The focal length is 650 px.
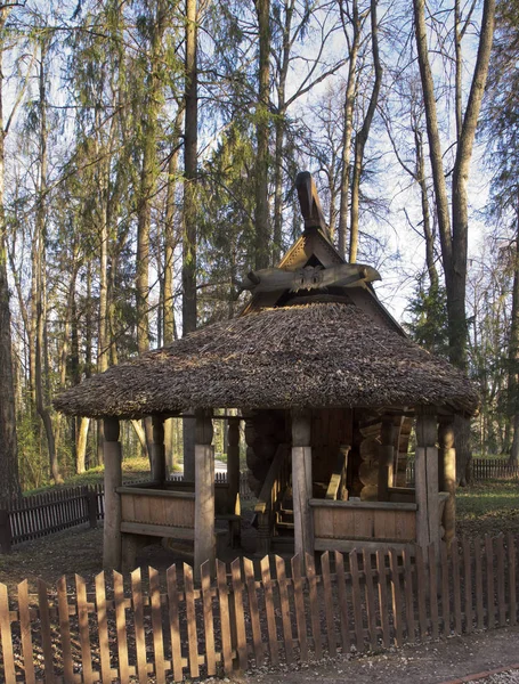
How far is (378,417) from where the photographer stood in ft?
41.0

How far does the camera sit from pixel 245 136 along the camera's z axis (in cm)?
1552

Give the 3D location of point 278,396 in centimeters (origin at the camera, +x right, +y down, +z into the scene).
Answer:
(25, 69, 826)

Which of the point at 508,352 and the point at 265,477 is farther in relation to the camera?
the point at 508,352

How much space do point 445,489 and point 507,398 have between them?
9902 mm

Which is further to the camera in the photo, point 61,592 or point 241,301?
point 241,301

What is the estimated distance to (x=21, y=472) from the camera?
2717 centimetres

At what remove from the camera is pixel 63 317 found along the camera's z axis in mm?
32312

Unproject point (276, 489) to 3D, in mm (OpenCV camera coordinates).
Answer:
(318, 2745, 12031)

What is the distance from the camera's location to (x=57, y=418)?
3180cm

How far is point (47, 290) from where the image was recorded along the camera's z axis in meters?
32.9

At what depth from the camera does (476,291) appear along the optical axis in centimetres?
4656

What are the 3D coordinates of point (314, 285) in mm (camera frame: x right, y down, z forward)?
(975, -1006, 11531)

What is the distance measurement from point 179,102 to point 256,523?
10.8m

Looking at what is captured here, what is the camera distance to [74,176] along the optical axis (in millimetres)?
14664

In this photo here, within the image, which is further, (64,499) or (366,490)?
(64,499)

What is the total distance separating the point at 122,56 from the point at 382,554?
12357 millimetres

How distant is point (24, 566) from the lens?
11.1 meters

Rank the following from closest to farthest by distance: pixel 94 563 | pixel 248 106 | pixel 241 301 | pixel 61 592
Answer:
pixel 61 592
pixel 94 563
pixel 248 106
pixel 241 301

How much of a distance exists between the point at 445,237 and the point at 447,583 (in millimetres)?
11687

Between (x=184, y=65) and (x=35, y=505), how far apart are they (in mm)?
10767

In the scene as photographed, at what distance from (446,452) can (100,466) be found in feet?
76.4

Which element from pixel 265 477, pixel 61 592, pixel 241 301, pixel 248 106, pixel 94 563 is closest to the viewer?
pixel 61 592
